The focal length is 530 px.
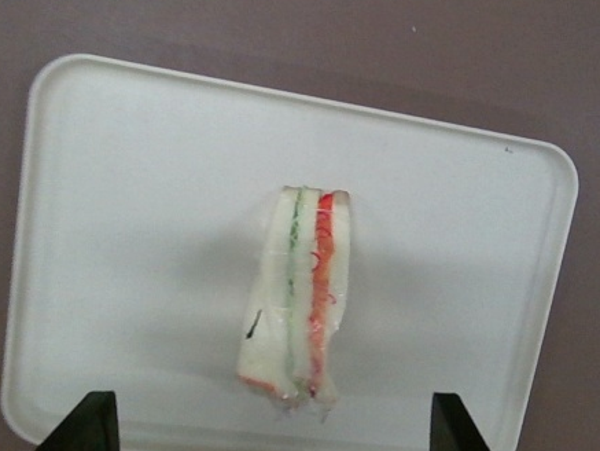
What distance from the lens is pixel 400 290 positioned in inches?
15.13

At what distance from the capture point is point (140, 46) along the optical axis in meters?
0.345

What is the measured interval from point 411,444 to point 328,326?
12.8 cm

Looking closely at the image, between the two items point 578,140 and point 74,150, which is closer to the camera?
point 74,150

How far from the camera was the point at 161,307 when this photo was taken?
370 millimetres

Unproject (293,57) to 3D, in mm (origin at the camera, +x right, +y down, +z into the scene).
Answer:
(-4, -112, 355)

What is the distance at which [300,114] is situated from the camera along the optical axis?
14.10 inches

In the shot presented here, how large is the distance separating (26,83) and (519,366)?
400mm

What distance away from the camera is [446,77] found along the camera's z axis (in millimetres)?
365

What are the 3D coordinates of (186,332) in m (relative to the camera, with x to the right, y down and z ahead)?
(-0.079, 0.074, 0.374)

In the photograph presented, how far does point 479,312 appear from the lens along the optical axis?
1.289 feet

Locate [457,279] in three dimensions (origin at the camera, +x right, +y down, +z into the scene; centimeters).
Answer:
(11.6, 4.0, 38.7)

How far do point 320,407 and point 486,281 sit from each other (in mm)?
155

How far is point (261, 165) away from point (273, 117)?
33 mm

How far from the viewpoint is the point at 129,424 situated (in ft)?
1.248

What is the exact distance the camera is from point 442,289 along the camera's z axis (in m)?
0.387

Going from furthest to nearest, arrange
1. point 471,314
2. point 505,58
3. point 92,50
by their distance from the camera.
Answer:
point 471,314, point 505,58, point 92,50

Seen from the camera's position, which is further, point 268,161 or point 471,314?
point 471,314

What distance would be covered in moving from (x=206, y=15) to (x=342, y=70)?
3.74 inches

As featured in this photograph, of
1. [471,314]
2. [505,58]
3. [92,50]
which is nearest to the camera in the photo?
[92,50]

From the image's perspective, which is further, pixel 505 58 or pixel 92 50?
pixel 505 58

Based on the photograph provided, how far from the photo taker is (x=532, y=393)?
16.09 inches

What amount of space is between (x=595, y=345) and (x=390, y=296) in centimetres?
17.3
